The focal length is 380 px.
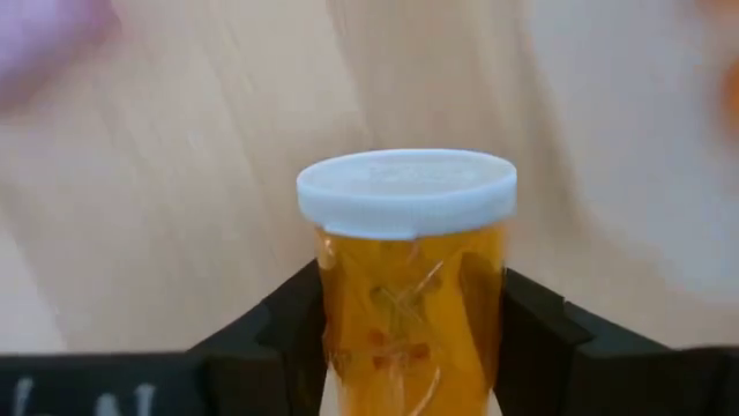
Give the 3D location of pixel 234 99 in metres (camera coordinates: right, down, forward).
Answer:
(-0.049, -0.040, 0.137)

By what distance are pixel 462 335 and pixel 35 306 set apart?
161mm

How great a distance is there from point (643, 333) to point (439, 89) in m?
0.132

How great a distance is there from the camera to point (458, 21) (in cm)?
13.8

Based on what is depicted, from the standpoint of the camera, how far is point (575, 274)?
15.1 centimetres

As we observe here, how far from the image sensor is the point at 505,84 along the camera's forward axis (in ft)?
0.464

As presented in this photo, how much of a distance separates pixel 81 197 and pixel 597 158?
19.8 centimetres

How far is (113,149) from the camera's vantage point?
136 mm

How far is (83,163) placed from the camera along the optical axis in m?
0.136

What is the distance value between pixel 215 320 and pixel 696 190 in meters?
0.199

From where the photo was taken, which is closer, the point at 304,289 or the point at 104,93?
the point at 304,289

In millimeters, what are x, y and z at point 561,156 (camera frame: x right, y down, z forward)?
(75, -21, 145)

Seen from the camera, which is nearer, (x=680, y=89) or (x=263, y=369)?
(x=263, y=369)

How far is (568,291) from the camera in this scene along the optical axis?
0.152 meters

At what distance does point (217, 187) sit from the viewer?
14.0 centimetres

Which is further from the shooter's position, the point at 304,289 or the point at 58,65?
the point at 58,65

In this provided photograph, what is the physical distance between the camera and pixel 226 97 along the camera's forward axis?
137 mm

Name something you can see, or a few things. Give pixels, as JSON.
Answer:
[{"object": "white cap", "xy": [407, 190]}]
